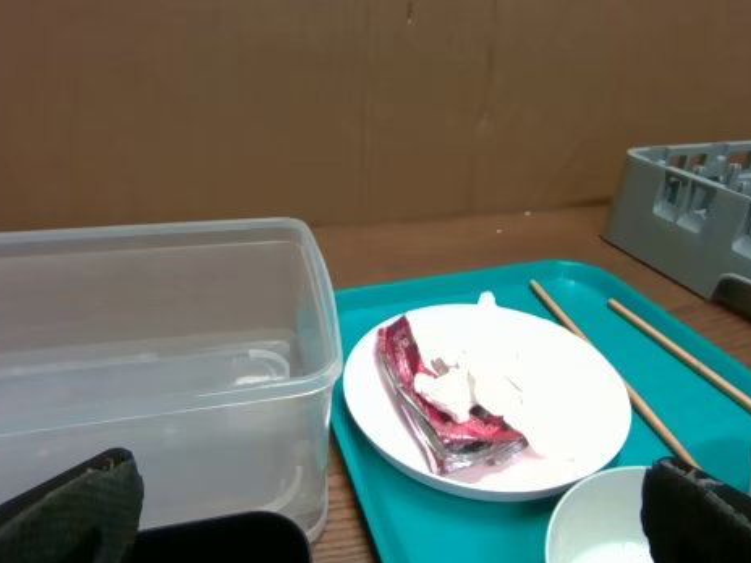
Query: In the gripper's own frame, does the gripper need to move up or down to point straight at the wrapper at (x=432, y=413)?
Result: down
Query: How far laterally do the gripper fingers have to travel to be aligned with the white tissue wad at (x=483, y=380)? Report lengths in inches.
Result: 2.2 in to the right
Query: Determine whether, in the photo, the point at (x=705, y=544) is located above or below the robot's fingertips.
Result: below
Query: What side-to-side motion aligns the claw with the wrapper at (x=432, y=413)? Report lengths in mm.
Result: 24 mm to the right
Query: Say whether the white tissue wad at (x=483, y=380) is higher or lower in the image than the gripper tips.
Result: higher
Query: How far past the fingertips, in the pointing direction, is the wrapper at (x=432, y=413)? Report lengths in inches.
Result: 7.2 in
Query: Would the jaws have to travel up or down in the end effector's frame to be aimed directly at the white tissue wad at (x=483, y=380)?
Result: down
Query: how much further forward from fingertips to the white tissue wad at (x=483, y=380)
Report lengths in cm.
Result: 20.2 cm
